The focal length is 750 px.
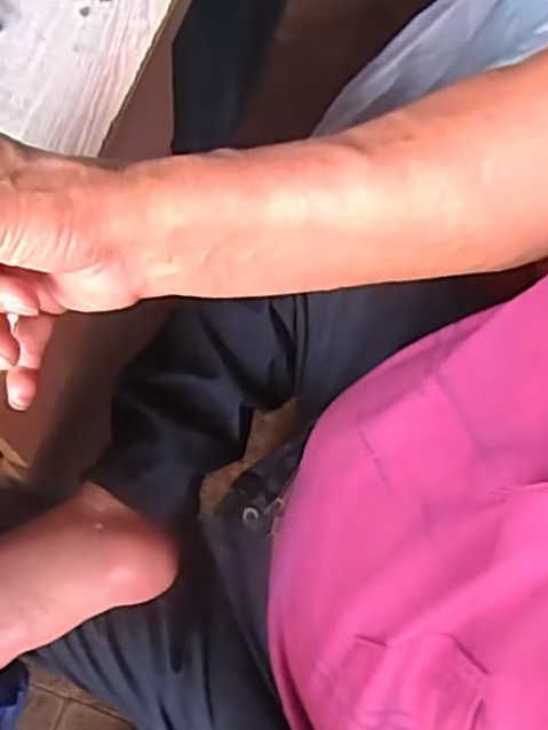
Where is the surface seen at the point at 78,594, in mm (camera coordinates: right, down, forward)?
(-140, 164, 509)

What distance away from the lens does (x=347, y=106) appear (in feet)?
2.956

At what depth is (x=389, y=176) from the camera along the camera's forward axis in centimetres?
33.6

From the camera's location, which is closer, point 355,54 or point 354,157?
point 354,157

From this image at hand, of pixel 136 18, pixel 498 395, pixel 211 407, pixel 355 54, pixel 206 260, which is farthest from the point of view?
pixel 355 54

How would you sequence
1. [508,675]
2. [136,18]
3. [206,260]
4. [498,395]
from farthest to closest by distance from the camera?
[136,18] > [206,260] > [498,395] > [508,675]

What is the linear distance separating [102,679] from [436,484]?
33.3 centimetres

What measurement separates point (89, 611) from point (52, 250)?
304mm

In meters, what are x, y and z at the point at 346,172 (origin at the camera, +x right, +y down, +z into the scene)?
(0.030, -0.080, 0.336)

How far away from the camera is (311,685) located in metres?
0.383

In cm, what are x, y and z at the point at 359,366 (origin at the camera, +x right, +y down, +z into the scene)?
(7.2, 0.4, 64.9)

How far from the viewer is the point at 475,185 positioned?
34.0 cm

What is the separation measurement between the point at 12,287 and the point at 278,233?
124 mm

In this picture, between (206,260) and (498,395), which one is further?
(206,260)

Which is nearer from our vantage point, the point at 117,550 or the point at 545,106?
the point at 545,106

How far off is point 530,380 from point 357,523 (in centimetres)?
11.2

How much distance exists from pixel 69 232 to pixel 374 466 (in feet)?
0.576

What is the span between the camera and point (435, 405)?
1.109 ft

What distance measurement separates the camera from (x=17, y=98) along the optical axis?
444mm

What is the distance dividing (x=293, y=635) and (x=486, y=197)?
0.790 ft

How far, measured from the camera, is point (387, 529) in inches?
13.45

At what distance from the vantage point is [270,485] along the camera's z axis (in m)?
0.509

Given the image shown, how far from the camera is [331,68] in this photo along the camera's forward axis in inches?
60.87
